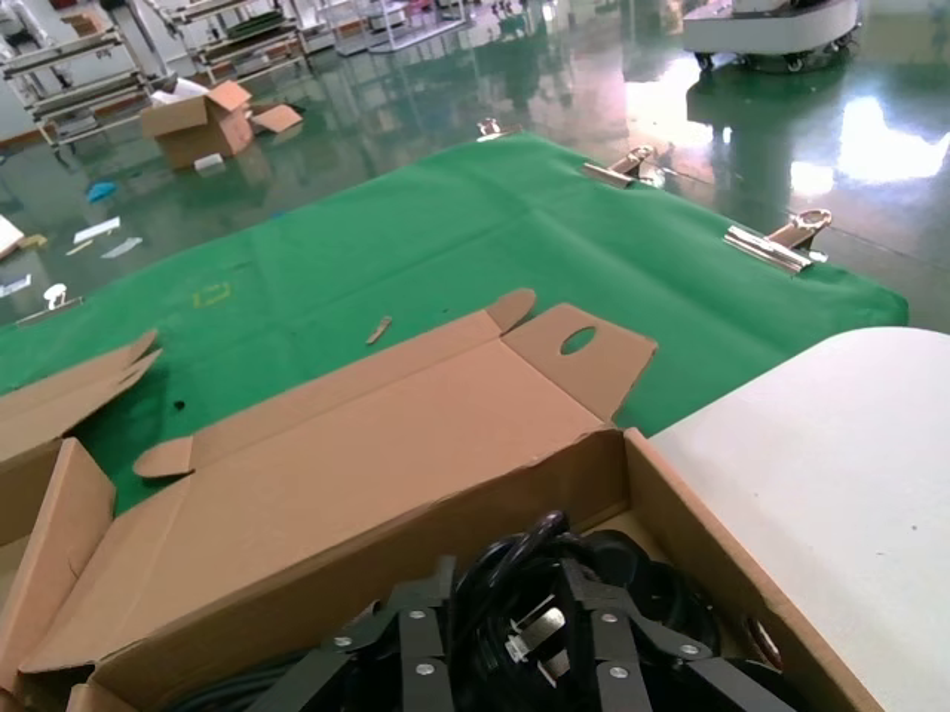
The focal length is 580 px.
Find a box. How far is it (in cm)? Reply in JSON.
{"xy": [196, 126], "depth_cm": 379.7}
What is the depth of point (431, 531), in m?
0.256
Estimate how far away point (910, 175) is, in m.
1.975
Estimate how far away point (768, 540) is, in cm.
25.6
